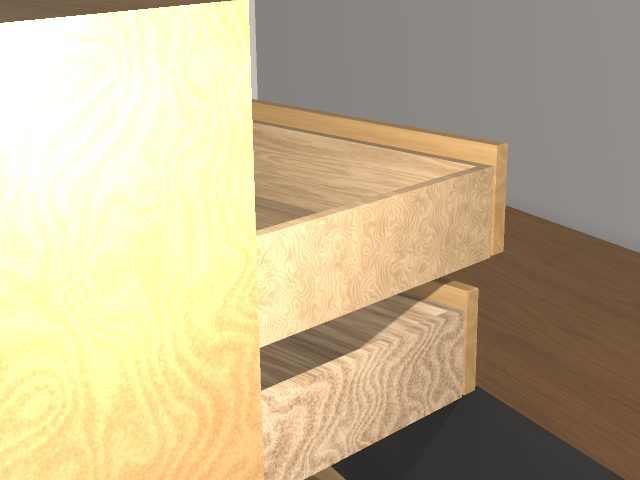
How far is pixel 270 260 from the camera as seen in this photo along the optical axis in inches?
22.96

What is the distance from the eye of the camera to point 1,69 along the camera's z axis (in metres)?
0.421

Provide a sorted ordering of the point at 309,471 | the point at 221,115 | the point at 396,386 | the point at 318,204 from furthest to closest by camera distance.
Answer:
the point at 318,204 → the point at 396,386 → the point at 309,471 → the point at 221,115

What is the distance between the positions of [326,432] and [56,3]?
0.297 m

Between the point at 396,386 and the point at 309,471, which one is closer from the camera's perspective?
the point at 309,471

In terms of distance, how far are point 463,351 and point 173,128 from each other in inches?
12.68

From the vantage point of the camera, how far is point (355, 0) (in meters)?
4.923

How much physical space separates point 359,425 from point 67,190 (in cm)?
28.6

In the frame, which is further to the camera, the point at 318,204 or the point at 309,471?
the point at 318,204

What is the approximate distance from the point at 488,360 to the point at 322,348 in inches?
80.80

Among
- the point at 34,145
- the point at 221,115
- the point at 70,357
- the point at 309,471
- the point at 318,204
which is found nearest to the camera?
the point at 34,145

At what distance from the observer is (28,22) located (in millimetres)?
425

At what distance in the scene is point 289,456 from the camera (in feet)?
2.058

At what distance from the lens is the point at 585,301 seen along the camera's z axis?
321.0cm

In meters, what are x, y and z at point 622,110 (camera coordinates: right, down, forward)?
(1.010, -0.432, 3.601)

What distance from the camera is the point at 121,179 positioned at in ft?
1.549

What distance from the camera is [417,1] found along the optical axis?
4.508 metres

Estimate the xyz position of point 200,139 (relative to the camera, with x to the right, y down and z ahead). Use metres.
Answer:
(-0.055, -0.047, 0.499)

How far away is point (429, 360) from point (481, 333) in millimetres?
2316

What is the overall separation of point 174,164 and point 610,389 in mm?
2317

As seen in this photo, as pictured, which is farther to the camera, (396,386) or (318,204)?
(318,204)

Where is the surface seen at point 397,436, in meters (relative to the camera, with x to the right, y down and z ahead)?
(0.060, 0.152, 0.834)

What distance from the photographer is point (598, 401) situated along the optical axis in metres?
2.576
